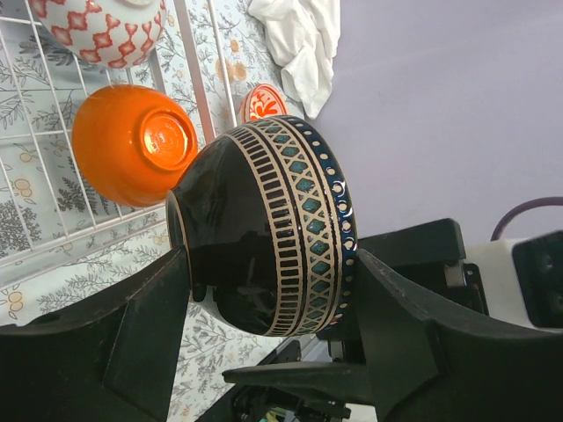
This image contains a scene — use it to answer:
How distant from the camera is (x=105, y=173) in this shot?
289 mm

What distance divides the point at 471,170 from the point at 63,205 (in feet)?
2.10

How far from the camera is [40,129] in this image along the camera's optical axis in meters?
0.31

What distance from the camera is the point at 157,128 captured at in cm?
29.2

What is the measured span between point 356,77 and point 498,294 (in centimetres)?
61.6

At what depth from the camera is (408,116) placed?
0.67 m

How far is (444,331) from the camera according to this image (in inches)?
2.59

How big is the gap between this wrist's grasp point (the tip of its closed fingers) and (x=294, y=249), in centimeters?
2.4

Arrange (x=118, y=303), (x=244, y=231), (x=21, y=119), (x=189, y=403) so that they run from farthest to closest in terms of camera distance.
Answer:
(x=189, y=403), (x=21, y=119), (x=244, y=231), (x=118, y=303)

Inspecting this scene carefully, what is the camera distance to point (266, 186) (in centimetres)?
13.1

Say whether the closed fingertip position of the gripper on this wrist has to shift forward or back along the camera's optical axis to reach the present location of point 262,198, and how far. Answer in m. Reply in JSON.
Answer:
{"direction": "back", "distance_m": 0.019}

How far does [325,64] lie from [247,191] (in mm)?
646

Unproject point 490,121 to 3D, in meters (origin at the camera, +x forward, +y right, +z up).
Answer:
(0.600, 0.379, 0.162)

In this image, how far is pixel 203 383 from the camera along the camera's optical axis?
1.516 feet

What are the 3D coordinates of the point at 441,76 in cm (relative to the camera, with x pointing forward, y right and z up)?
(62.7, 30.5, 25.2)

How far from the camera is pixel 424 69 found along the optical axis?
0.64m

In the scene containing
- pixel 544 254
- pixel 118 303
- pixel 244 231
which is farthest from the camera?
pixel 544 254

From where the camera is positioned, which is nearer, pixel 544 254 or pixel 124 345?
pixel 124 345

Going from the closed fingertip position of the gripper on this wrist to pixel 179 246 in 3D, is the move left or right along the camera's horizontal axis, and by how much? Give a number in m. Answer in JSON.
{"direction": "left", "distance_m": 0.036}

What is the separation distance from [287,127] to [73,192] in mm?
272

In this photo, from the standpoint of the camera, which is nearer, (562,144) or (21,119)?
(21,119)

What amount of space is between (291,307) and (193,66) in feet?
0.91

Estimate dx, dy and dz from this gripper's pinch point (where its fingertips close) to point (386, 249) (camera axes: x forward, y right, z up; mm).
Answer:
(34, 61, -1)

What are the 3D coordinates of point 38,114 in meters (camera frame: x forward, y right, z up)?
(0.307, -0.213, 0.090)

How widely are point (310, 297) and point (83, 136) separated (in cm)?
24.9

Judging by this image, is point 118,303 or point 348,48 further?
point 348,48

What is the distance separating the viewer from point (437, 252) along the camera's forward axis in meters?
0.17
